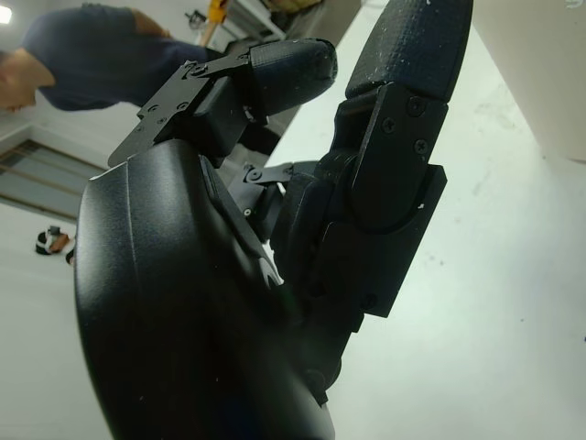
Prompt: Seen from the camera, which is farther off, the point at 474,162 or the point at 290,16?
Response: point at 290,16

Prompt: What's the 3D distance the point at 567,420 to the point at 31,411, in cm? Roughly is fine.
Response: 197

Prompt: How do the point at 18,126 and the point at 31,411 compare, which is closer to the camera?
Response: point at 31,411

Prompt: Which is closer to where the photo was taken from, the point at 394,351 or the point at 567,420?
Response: point at 567,420

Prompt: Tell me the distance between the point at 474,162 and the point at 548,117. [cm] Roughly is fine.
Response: 8

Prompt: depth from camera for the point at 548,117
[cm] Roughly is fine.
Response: 16

